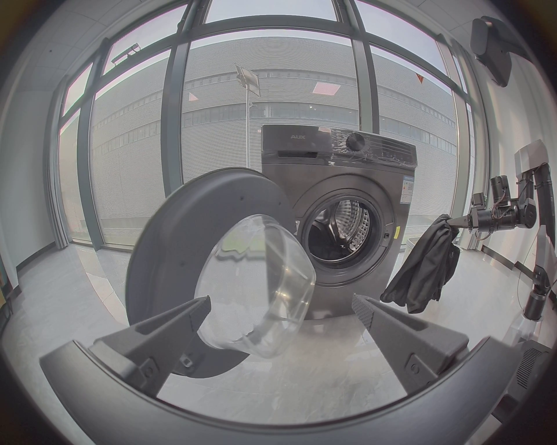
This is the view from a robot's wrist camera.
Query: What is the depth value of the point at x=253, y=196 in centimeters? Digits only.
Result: 25.9
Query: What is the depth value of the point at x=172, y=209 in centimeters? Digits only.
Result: 15.0
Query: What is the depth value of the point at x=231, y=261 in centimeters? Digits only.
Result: 21.7
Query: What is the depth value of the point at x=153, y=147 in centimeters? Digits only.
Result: 87.3
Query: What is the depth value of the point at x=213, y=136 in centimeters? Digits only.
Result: 99.5
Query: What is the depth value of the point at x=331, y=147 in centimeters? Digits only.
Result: 41.8
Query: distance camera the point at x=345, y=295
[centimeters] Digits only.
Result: 62.0
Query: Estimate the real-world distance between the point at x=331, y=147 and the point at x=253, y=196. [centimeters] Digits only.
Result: 32.0
